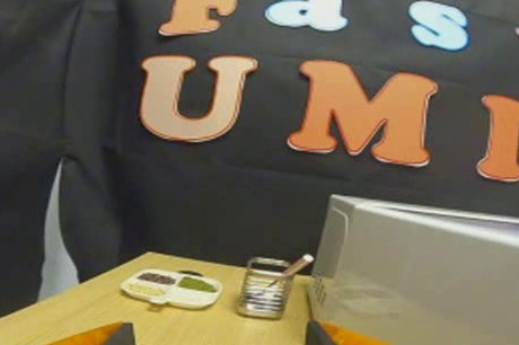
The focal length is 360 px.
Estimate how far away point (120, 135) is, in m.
1.016
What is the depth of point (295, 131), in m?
0.870
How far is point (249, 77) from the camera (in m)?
0.903
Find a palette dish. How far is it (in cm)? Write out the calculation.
Position in the image: (185, 290)
Endpoints: (124, 281), (220, 294)
Size in the image = sqrt((220 - 124)**2 + (294 - 281)**2) = 97 px
Physical size ~ 17.5 cm
Distance from the camera = focal length * physical size / size in the image = 360 * 17.5 / 97 = 64.9 cm
